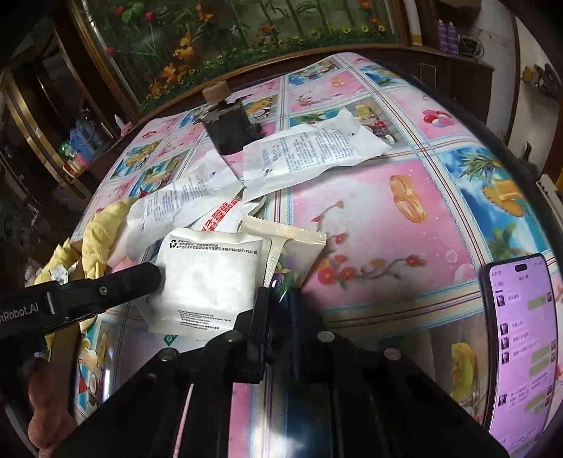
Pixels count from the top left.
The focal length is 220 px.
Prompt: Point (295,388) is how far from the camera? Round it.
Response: 4 inches

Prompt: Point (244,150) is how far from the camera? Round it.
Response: 10 inches

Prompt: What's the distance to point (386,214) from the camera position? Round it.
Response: 6 inches

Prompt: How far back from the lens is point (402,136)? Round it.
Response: 7 inches

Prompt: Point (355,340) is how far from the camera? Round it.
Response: 4 inches

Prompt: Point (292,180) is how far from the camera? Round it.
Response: 7 inches

